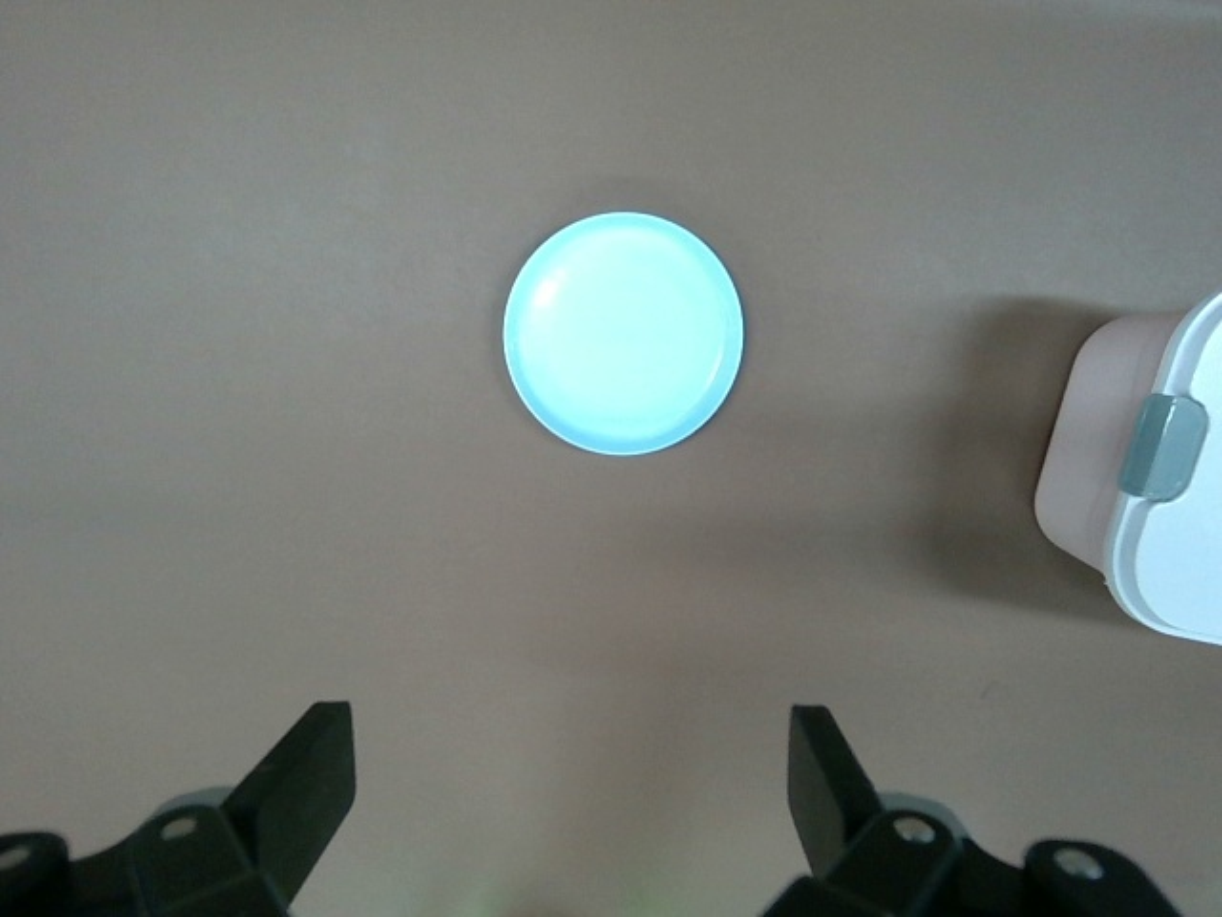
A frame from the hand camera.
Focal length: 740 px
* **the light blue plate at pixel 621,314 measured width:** 18.5 centimeters.
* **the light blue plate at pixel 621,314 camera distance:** 58.4 centimeters.
